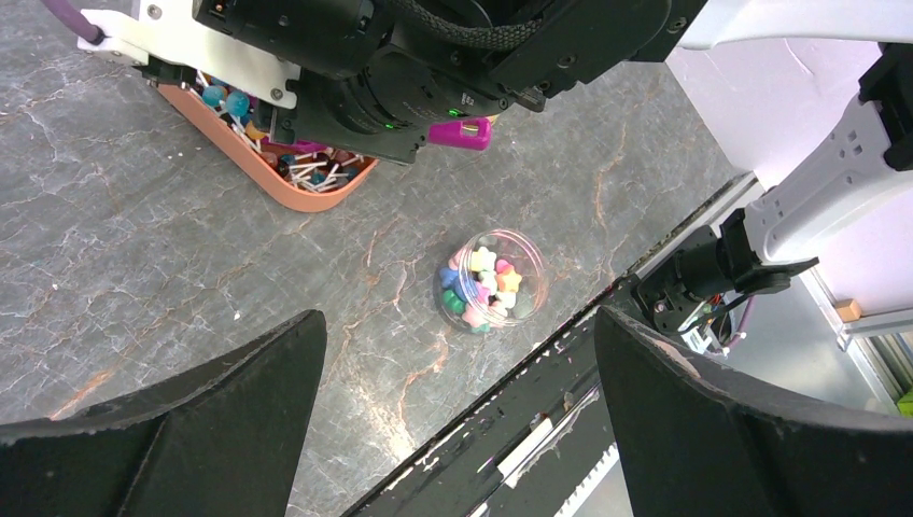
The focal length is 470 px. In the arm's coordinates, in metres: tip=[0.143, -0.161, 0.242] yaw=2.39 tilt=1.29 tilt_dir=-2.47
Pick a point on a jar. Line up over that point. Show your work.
Jar: at (489, 279)
Spot straight below the gripper: (316, 388)
Offset right in the picture ≈ 0.140 m
Offset up in the picture ≈ 0.101 m
Picture right, in the arm's axes = (cos(yaw), sin(yaw)) = (cos(2.39), sin(2.39)) = (-0.731, 0.683)
Picture up, in the arm's axes = (-sin(yaw), cos(yaw)) = (-0.683, -0.731)
Move = offset right × picture right + offset up × picture up = 0.140 × (-0.731, 0.683) + 0.101 × (-0.683, -0.731) = (-0.171, 0.022) m
Goal = tip + move = (0.143, -0.161) + (-0.171, 0.022) = (-0.028, -0.139) m
Distance to move = √((-0.171)² + 0.022²) = 0.172 m
Lined up before moving (within 0.02 m)? 0.172 ≥ 0.02, so no
